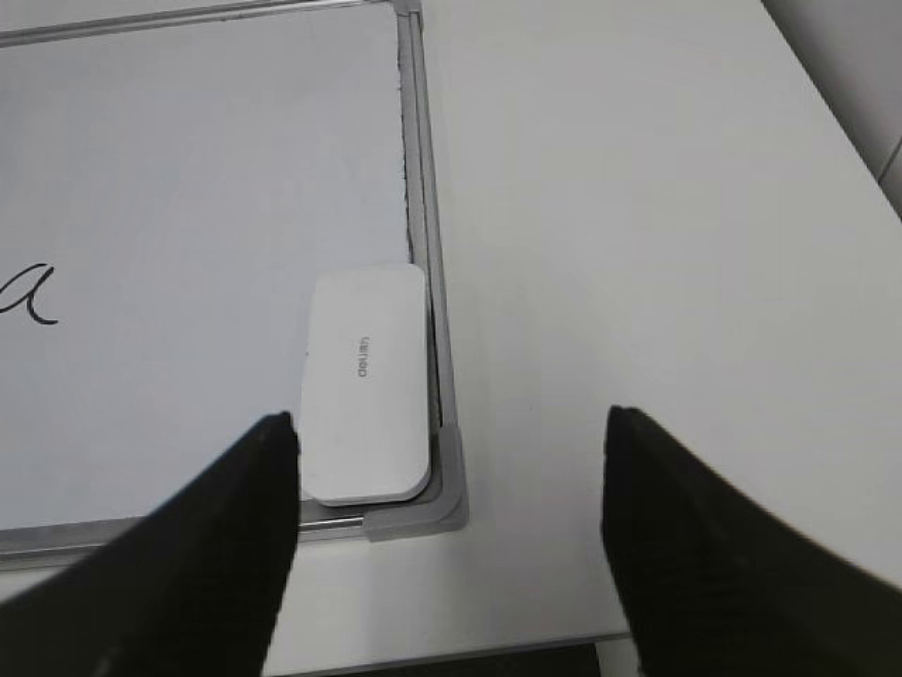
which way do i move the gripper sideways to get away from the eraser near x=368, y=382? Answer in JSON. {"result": "right"}
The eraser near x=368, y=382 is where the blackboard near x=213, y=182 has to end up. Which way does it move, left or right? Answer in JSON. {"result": "right"}
